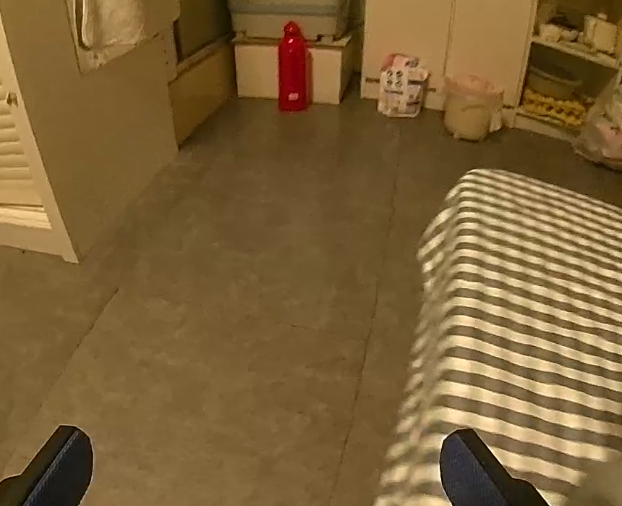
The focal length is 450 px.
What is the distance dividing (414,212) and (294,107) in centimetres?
81.5

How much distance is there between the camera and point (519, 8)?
1.506 m

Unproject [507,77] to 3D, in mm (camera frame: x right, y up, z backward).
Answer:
(866, 781, -1713)

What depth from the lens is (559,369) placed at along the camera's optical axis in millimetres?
258

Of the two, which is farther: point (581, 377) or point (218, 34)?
point (218, 34)

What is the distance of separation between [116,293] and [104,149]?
41.4 centimetres

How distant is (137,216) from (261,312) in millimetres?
527

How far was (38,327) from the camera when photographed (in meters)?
0.891

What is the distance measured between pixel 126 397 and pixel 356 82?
5.786 ft

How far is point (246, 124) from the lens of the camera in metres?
1.714

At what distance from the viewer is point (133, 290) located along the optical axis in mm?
997

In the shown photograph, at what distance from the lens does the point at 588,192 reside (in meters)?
1.493

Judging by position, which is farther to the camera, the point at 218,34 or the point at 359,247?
the point at 218,34

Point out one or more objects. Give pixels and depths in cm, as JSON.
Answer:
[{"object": "table", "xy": [557, 319], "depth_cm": 29.3}, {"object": "red bottle", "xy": [293, 66], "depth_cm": 171.4}]

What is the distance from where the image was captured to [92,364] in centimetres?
82.7

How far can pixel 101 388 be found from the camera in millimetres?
784

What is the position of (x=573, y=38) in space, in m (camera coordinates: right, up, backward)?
(1.227, 1.020, -1.629)

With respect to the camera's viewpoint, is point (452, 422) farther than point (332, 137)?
No
